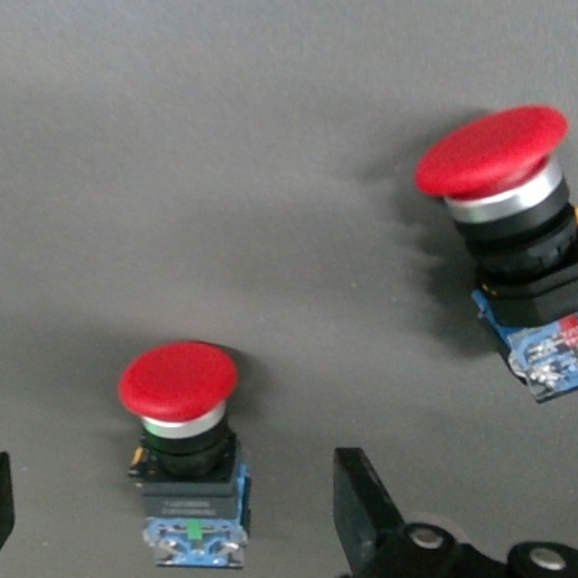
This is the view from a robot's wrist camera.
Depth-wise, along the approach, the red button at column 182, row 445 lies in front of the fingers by 2.3 centimeters.
